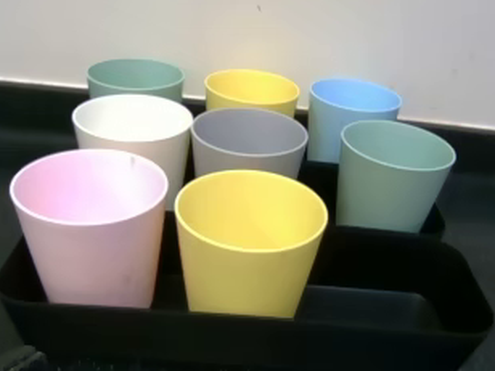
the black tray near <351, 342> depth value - 26.1 centimetres.
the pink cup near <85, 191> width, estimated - 6.5 centimetres.
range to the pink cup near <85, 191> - 28.3 centimetres.
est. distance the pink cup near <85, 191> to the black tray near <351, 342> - 16.2 centimetres.
